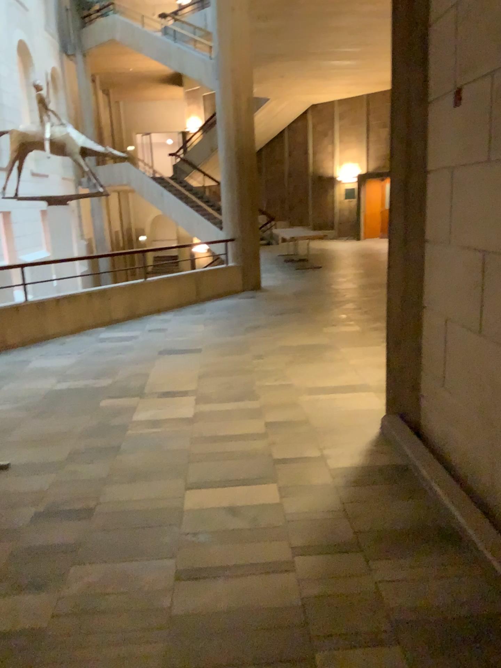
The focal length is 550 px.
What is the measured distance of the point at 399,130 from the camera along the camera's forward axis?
3254mm

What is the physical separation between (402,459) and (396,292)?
106cm

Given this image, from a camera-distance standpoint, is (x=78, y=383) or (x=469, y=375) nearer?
(x=469, y=375)

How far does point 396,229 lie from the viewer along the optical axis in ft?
11.3

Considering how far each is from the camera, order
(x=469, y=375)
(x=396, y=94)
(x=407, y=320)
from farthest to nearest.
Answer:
(x=407, y=320) > (x=396, y=94) > (x=469, y=375)

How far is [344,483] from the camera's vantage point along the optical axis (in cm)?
297

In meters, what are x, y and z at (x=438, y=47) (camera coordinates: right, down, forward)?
(0.99, -1.51, 2.93)

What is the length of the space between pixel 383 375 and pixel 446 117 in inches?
86.4

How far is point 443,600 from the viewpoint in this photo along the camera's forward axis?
2.08m

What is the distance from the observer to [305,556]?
2.38 m

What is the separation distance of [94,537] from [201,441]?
111 centimetres

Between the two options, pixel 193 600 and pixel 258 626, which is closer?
pixel 258 626

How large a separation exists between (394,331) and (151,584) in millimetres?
2167

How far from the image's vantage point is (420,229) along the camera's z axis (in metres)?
3.30

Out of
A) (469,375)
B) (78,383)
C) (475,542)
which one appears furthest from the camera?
(78,383)

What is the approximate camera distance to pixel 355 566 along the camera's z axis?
90.4 inches

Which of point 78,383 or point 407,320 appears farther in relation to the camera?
point 78,383

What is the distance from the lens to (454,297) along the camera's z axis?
114 inches

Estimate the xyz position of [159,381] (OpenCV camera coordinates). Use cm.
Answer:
(-80, 42, 479)

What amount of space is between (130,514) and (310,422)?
4.81ft

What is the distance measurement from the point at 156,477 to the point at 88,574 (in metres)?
0.83

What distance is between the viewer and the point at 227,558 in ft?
7.84

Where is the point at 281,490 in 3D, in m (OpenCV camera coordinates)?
(0.16, 0.84, 2.92)
